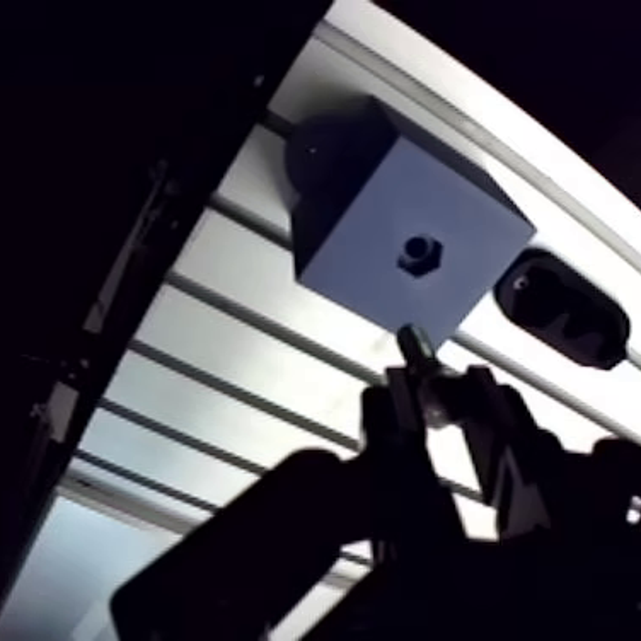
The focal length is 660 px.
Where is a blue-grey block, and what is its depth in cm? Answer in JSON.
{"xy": [399, 202], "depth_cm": 25.4}
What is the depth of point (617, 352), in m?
0.35
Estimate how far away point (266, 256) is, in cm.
34.0
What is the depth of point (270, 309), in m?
0.36
